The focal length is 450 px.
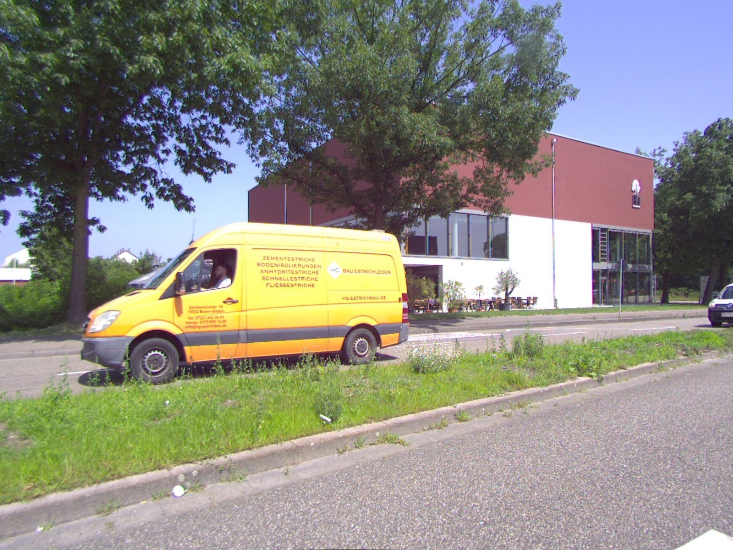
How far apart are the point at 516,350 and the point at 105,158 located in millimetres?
14580

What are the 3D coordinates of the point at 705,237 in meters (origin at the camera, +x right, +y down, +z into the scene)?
(28.47, -3.05, 39.00)

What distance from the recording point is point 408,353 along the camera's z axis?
6425 mm

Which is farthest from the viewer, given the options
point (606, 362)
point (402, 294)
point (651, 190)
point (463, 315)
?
point (651, 190)

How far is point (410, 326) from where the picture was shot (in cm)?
952

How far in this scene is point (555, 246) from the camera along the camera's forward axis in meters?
39.4

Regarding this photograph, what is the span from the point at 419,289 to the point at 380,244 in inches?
49.8

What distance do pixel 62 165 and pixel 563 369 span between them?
15.0m

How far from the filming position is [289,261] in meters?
8.03

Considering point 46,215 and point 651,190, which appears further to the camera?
point 651,190

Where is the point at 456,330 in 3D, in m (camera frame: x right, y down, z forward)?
(3.19, 1.89, 16.17)

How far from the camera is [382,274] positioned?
902 centimetres

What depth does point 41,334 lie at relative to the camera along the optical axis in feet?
42.2

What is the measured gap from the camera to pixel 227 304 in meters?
7.37

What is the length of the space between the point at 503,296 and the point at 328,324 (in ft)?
79.8

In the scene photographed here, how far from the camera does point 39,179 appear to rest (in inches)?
611

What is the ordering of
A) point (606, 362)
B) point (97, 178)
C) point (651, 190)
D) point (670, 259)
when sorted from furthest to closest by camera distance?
point (651, 190) > point (670, 259) > point (97, 178) > point (606, 362)

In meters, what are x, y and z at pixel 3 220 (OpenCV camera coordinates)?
(-12.18, -1.74, 14.73)

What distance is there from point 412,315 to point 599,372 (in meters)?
3.60

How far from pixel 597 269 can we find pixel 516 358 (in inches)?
1586

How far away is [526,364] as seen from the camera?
23.0ft

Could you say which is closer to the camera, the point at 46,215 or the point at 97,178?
the point at 97,178

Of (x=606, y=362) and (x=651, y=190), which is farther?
(x=651, y=190)
